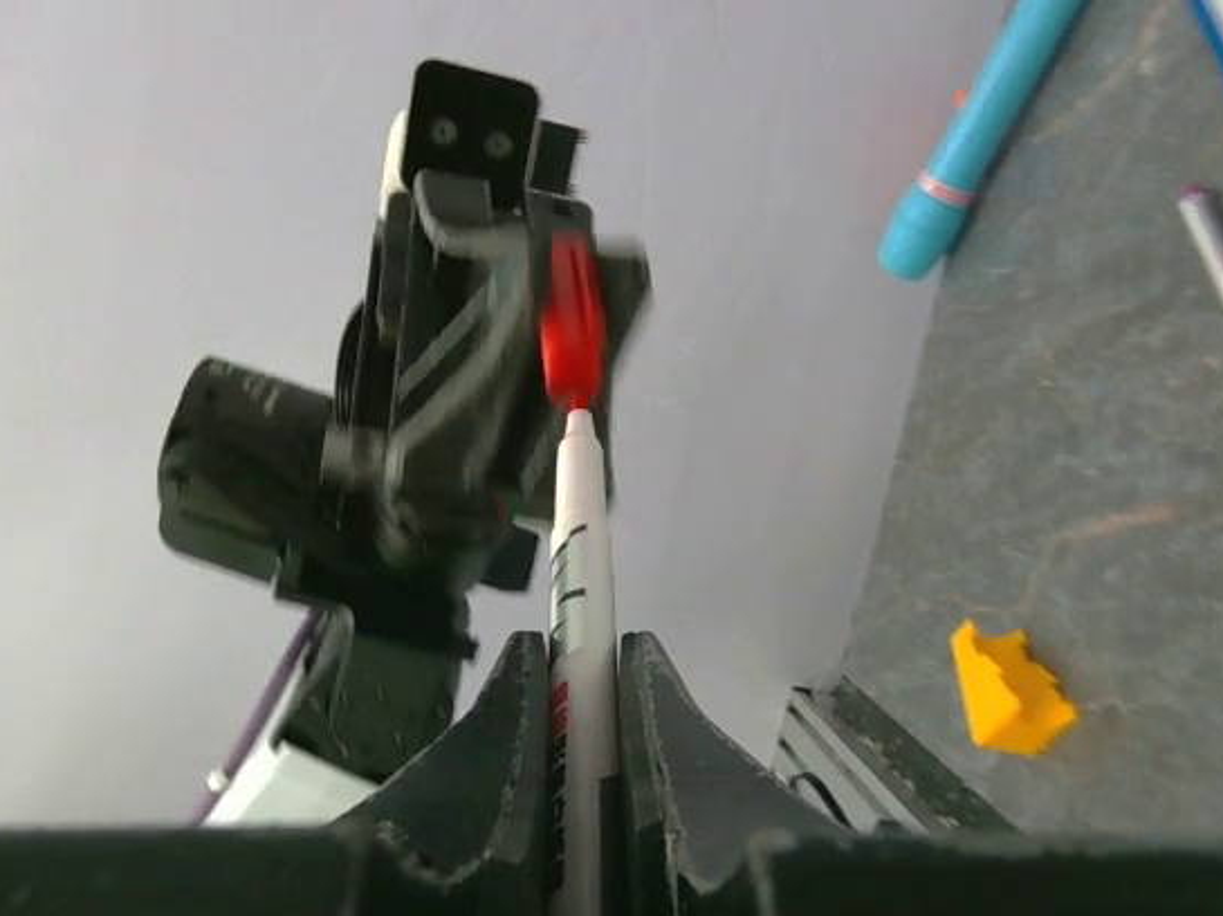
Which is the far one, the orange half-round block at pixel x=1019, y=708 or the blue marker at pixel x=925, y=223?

I'd go with the blue marker.

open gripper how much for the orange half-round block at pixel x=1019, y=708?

4.2 cm

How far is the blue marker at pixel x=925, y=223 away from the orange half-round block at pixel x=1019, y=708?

34.9 cm or so.

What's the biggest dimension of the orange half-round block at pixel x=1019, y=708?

Roughly 7.1 cm at its longest.

